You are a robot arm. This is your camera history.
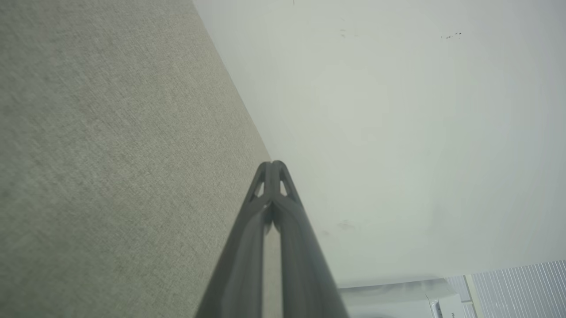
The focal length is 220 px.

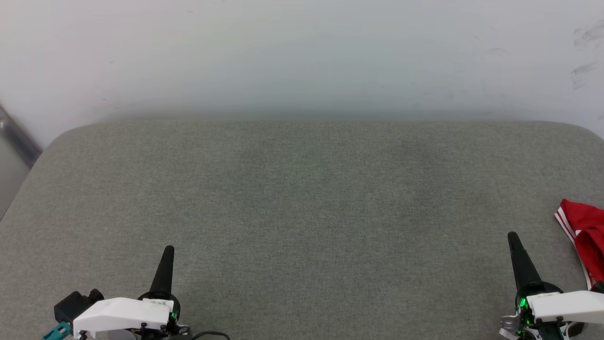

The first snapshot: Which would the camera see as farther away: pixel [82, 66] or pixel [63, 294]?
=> pixel [82, 66]
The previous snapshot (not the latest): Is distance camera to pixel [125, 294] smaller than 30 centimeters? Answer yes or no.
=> yes
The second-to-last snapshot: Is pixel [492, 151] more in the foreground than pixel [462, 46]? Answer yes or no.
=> no
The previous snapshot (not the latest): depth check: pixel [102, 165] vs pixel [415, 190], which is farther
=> pixel [415, 190]
